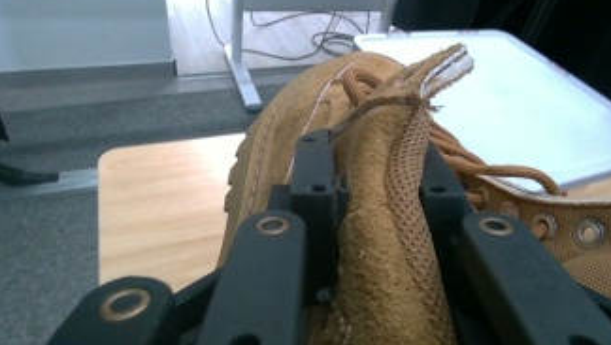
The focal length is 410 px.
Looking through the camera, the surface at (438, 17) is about 1.94 metres away.
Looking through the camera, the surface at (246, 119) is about 1.62 metres away.
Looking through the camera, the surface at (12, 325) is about 0.95 metres away.
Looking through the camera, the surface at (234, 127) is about 1.58 metres away.
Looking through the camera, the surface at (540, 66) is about 0.47 metres away.
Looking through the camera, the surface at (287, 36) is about 2.18 metres away.
